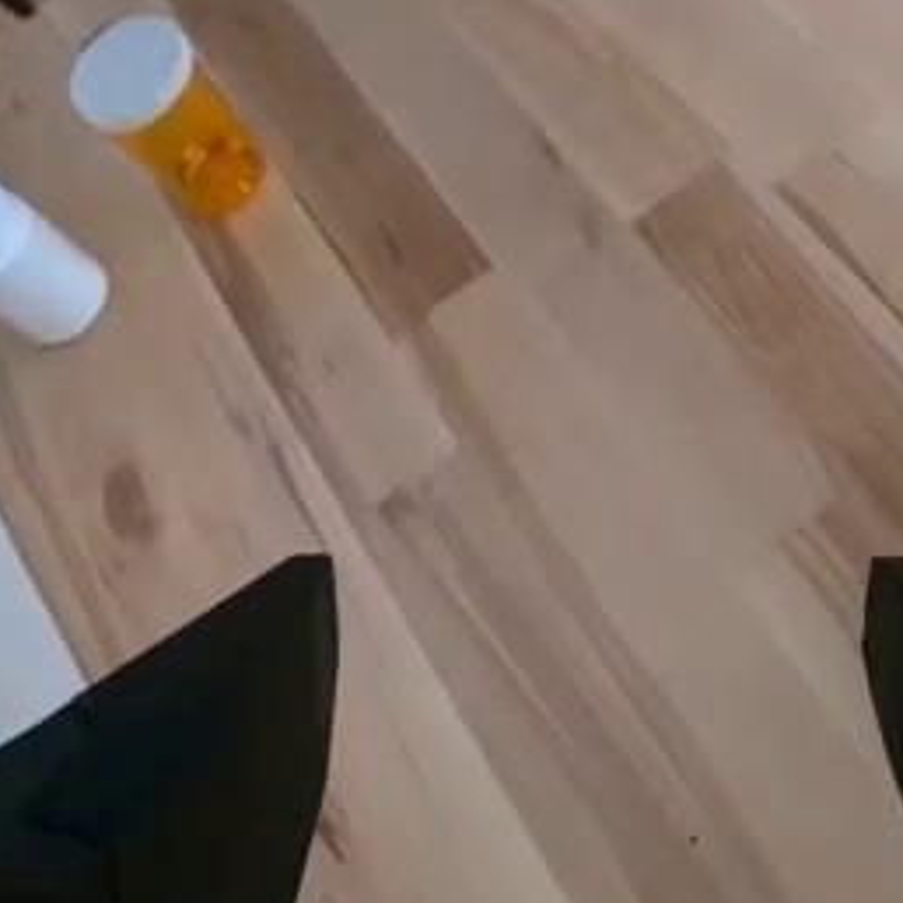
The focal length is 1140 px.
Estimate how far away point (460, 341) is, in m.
0.39
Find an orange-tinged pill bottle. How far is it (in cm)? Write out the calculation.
Location: (152, 103)
Opposite edges: (96, 36), (254, 195)
Apparent size = √((254 − 96)² + (195 − 36)²) = 224 px
Physical size ≈ 7.8 cm
Distance = focal length × physical size / apparent size = 1140 × 7.8 / 224 = 39.7 cm
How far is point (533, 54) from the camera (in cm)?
42.5
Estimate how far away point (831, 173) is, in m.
0.37
